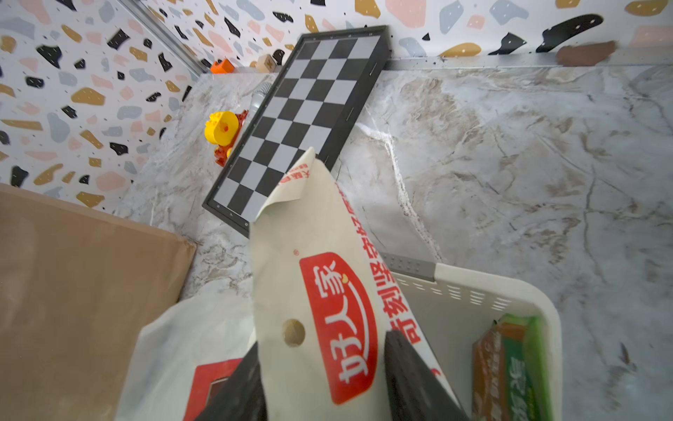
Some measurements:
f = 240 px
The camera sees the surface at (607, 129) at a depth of twenty-two centimetres.
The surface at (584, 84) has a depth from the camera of twenty-four centimetres.
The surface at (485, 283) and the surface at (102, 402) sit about forty-eight centimetres from each other.
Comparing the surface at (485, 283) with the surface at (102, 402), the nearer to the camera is the surface at (485, 283).
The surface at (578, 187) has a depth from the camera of twenty-one centimetres.
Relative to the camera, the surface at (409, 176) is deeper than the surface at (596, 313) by eleven centimetres.
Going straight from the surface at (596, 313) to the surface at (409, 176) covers nineteen centimetres.
